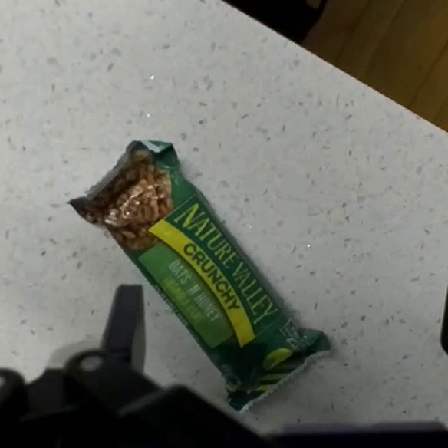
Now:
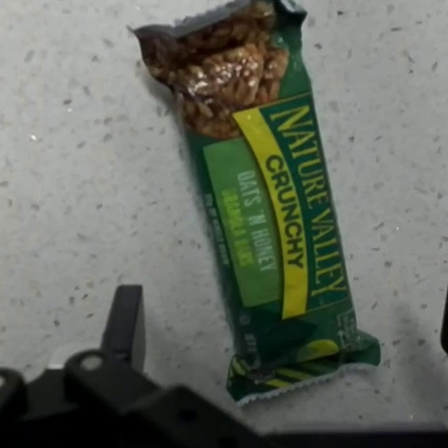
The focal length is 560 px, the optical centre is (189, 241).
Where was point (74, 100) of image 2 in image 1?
[47, 250]
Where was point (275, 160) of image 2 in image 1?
[189, 247]
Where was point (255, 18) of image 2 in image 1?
[139, 160]
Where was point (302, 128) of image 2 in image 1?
[199, 219]
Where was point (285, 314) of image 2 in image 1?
[241, 343]
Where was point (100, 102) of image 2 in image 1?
[64, 244]
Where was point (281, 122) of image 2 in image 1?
[183, 221]
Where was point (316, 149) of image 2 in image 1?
[215, 228]
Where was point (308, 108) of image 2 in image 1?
[198, 204]
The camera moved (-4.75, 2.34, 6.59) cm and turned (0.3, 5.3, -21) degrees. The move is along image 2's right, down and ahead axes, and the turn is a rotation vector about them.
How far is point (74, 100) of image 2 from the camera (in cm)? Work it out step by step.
Match in image 1: (47, 250)
Lens distortion: small
Without the rotation = (47, 250) rotated by (-0.3, -5.3, 21) degrees = (-3, 191)
Shift in y = 191 − 100 = 91 px
Pixels from centre = 191 − 241 = -50 px
Depth = (focal length × move down − pixels from centre × move ahead) / shift = (560 × 2.34 − (-50) × 6.59) / 91 = (1310.4 − (-329.5)) / 91 = 1639.9 / 91 = 18.0 cm
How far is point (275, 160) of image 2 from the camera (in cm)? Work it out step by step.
Match in image 1: (189, 247)
Lens distortion: small
Without the rotation = (189, 247) rotated by (-0.3, -5.3, 21) degrees = (136, 240)
Shift in x = 136 − 275 = -139 px
Pixels from centre = 136 − 189 = -53 px
Depth = (focal length × move right − pixels from centre × move ahead) / shift = (560 × (-4.75) − (-53) × 6.59) / (-139) = (-2660 − (-349.27)) / (-139) = -2310.73 / (-139) = 16.6 cm
